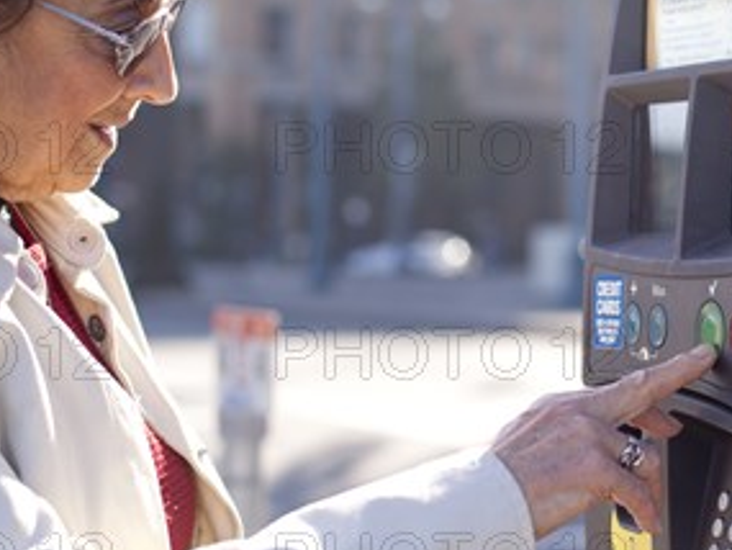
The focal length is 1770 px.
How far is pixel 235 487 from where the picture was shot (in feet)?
25.5

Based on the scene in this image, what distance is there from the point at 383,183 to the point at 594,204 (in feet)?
148

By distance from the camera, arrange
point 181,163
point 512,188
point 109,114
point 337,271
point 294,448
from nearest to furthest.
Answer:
point 109,114
point 294,448
point 181,163
point 337,271
point 512,188

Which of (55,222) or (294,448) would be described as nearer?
(55,222)

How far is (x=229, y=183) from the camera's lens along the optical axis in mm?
40524

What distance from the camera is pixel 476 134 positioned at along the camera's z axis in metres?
47.5

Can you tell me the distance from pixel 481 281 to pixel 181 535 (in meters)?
34.7

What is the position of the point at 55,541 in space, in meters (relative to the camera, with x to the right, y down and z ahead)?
(-0.27, 0.23, 1.59)

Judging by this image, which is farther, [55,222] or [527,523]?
[55,222]

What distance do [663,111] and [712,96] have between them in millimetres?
223

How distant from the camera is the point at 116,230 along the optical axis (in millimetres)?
28607

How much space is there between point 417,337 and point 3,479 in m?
18.9

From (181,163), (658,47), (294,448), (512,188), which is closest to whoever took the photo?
(658,47)

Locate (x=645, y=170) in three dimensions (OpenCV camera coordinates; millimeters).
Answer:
(396, -147, 2485)

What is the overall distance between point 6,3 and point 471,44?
49507 millimetres

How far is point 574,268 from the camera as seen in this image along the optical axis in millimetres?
25732

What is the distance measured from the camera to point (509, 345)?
18488 mm

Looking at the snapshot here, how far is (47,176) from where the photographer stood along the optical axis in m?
1.91

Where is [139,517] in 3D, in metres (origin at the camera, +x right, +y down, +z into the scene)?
(-0.23, 0.25, 1.84)

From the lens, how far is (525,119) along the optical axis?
172 ft

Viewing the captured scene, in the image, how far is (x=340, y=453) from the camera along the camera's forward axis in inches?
382

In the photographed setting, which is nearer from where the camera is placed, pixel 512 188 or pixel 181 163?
pixel 181 163

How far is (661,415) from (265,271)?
3675cm
